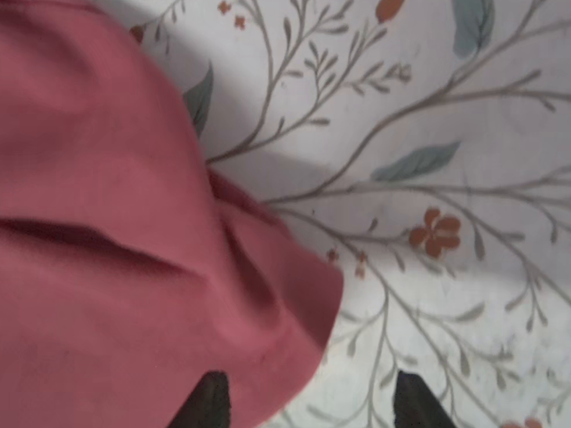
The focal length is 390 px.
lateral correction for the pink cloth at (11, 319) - left
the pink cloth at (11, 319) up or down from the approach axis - down
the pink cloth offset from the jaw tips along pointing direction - 1.8 in
